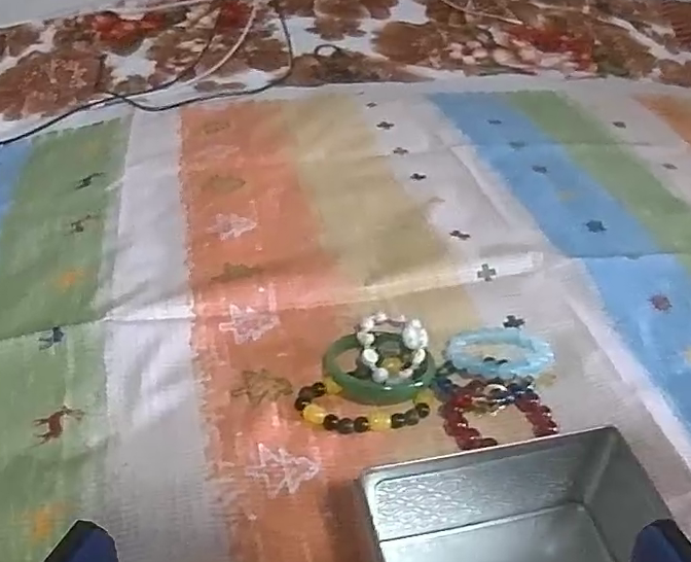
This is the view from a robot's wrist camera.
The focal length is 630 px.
Of the point at (x=555, y=97) and the point at (x=172, y=487), the more distant from the viewpoint is the point at (x=555, y=97).
The striped cloth seen at (x=53, y=313) lies at roughly 46.0 cm from the camera.
Between the floral bedspread seen at (x=466, y=23) and the point at (x=513, y=311), the one that comes first in depth is the point at (x=513, y=311).
The estimated distance from the floral bedspread seen at (x=466, y=23) to the empty metal tin seen at (x=502, y=558) is 90.4 cm.
Of the two, the empty metal tin seen at (x=502, y=558) and the point at (x=400, y=419), the one nearest the camera is the empty metal tin seen at (x=502, y=558).
In this image, the depth of the point at (x=374, y=319) is roughly 46.1 cm.
The distance separating the striped cloth seen at (x=53, y=313) and the point at (x=172, y=487) is roughly 20.2 cm.
